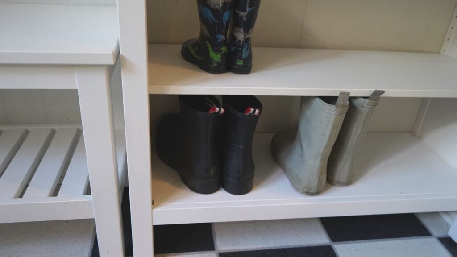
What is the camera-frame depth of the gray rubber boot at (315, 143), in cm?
82.4
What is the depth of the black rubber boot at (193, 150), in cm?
82.0
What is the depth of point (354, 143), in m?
0.853
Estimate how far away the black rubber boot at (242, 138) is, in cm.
82.2
